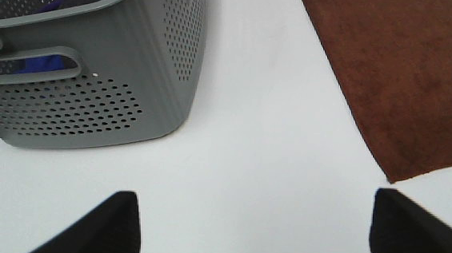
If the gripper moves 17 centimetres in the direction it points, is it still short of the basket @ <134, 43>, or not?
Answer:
Yes
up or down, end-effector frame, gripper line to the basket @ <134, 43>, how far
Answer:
Up by 0.5 centimetres
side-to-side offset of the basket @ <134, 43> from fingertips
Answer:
Left by 10.4 centimetres
